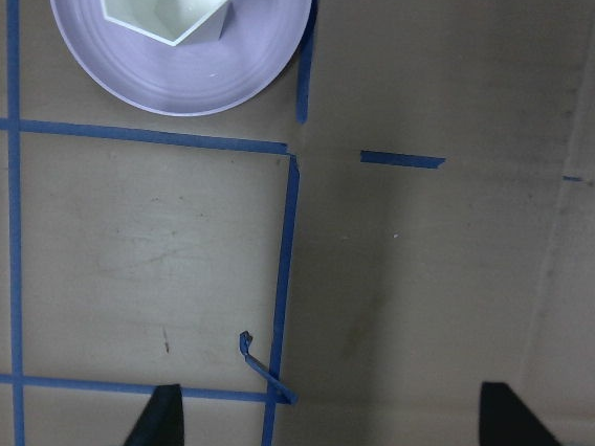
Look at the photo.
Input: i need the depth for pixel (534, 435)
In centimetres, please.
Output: It's 11.6 cm away.
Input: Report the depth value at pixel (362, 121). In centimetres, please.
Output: It's roughly 41.4 cm from the lens.
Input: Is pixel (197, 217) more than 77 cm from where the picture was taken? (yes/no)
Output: No
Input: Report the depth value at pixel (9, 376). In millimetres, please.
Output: Its depth is about 460 mm.
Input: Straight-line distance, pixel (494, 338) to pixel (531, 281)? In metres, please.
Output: Close to 0.065 m.
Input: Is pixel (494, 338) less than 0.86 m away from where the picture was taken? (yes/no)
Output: Yes
